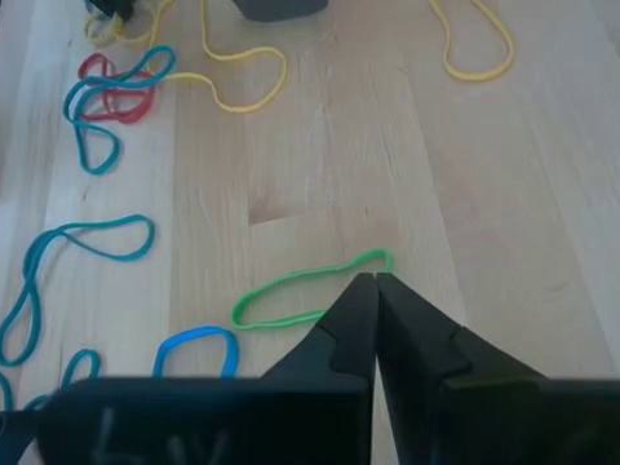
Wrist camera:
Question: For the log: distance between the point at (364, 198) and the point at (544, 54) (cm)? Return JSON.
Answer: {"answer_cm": 11.1}

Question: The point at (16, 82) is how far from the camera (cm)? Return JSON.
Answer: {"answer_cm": 33.3}

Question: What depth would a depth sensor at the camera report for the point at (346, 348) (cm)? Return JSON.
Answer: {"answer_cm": 6.8}

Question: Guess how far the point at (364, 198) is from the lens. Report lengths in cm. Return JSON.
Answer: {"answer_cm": 20.1}

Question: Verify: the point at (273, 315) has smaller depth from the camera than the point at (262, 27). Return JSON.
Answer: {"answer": true}

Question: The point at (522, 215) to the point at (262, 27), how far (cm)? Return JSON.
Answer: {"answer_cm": 19.3}

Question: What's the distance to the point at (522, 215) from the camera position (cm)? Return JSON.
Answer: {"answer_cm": 17.3}

